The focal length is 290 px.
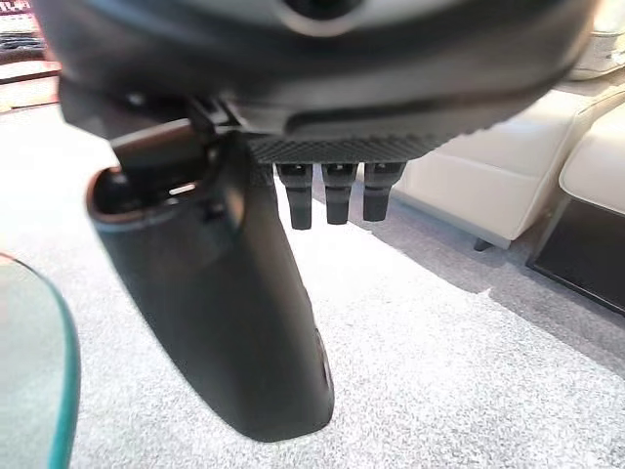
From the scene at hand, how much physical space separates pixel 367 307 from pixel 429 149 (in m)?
0.594

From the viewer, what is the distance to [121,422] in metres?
0.480

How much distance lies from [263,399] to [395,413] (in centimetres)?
45.7

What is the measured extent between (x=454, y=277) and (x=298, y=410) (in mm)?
684

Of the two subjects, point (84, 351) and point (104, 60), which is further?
point (84, 351)

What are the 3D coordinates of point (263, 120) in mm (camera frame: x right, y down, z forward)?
(-9, -24, 58)

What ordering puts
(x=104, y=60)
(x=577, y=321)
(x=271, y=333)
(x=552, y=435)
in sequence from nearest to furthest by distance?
1. (x=104, y=60)
2. (x=271, y=333)
3. (x=552, y=435)
4. (x=577, y=321)

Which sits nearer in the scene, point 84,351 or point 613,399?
point 613,399

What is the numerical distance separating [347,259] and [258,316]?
704 mm

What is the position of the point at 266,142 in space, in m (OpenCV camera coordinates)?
(-0.010, -0.022, 0.066)

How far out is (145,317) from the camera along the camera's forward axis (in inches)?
2.61

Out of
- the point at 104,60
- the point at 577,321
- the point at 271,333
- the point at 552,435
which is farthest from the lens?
the point at 577,321

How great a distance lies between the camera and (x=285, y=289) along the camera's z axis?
79mm

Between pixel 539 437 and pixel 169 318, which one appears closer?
pixel 169 318

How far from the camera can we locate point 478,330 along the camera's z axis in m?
0.576

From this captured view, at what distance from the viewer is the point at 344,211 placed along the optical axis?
14.8 cm

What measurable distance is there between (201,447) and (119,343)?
0.964 feet

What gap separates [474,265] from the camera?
0.723 m

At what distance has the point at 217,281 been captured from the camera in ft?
0.215

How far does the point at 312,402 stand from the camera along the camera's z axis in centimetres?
10.3

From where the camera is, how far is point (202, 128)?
0.057m

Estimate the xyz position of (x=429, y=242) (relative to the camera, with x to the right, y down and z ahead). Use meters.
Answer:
(0.318, 0.000, 0.799)

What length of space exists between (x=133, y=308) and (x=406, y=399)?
2.005 ft
